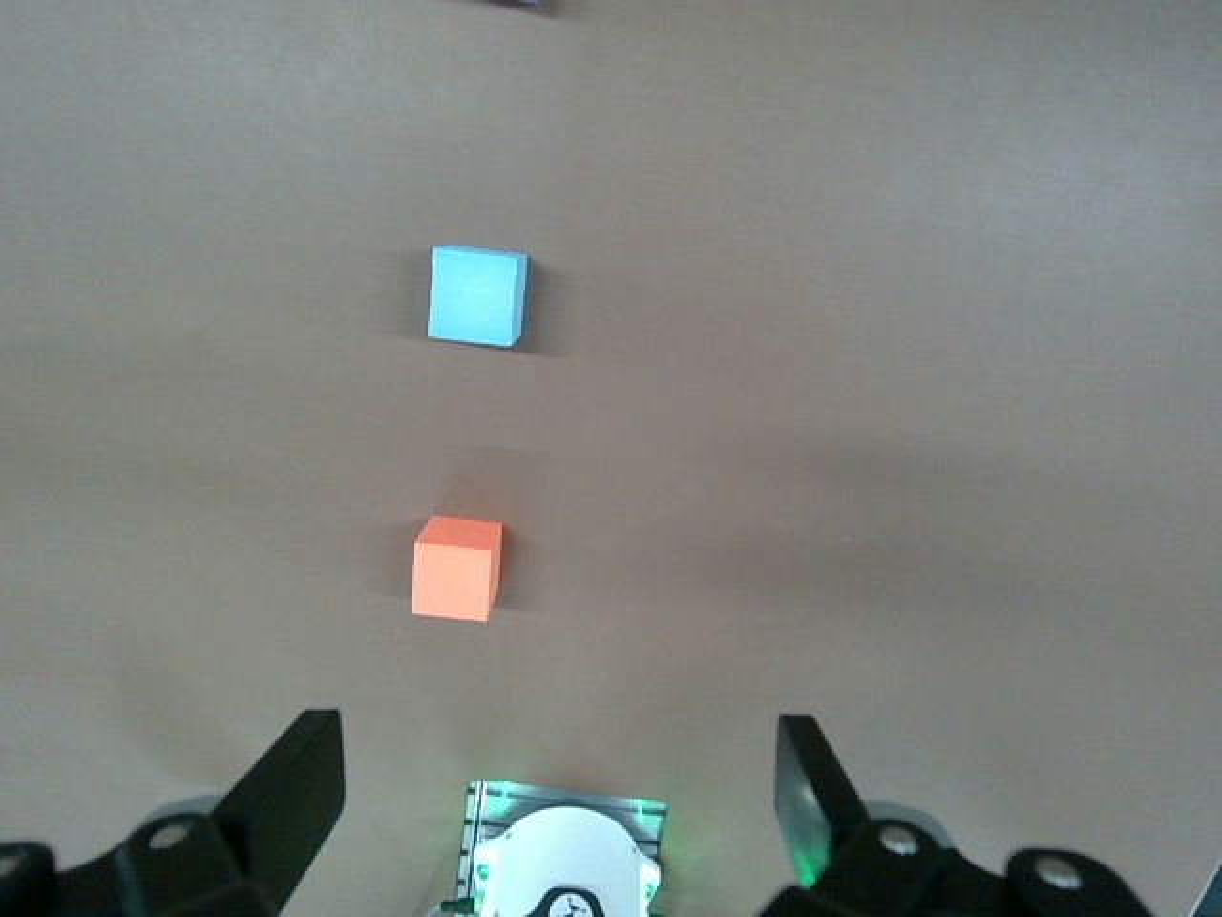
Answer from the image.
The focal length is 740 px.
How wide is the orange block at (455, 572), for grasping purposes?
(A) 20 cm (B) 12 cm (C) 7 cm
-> C
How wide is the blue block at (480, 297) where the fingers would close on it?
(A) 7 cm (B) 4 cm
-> A
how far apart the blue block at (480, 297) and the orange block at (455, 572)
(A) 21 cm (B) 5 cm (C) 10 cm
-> A
